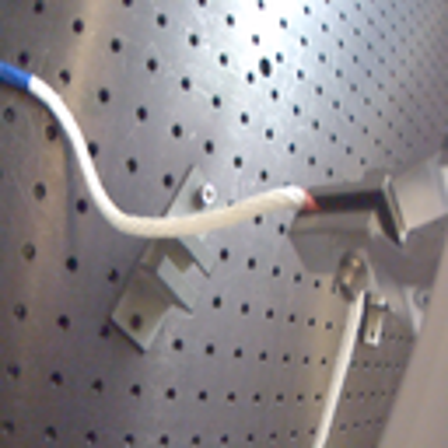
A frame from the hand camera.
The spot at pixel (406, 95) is 0 centimeters above the table.
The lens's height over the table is 20 centimeters.
